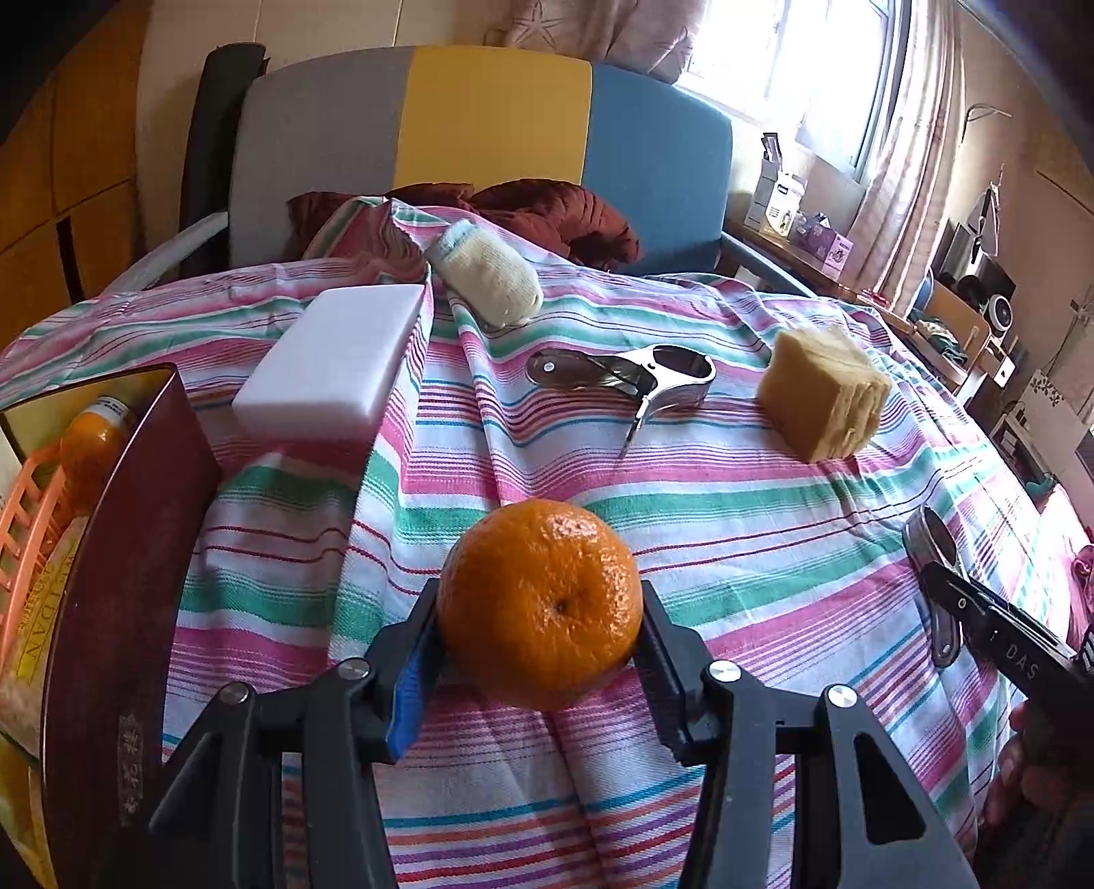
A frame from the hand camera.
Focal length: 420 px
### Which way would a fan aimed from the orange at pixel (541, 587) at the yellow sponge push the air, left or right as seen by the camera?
Right

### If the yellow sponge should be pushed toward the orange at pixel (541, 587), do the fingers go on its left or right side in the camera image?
Right

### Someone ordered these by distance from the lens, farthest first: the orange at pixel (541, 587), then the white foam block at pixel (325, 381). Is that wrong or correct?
Wrong

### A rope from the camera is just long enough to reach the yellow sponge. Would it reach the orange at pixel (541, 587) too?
Yes

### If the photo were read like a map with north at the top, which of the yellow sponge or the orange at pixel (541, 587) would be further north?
The yellow sponge

